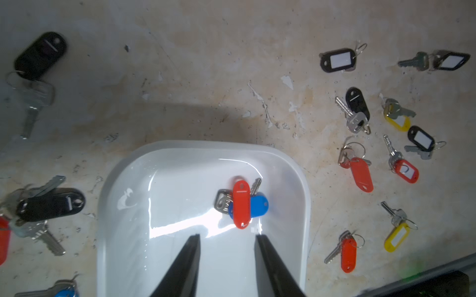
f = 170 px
I want to know the distance between the gripper fingertips and the black tag at (419,136). Use metres.
Looks like 0.322 m.

What move in the plane normal to the approach direction makes the tool tip face the silver key at (357,118) head-on (metres)?
Move 0.166 m right and 0.022 m up to align with the silver key at (357,118).

What's the fingertip-to-target distance if the target is the red tag at (242,198) (metres)?
Something like 0.090 m.

Is the blue-tagged key at (260,205) less than 0.055 m from the gripper's fingertips? True or false?
false

How far forward until the jaws are level with the silver key at (357,118) (metres)?
Approx. 0.152 m.

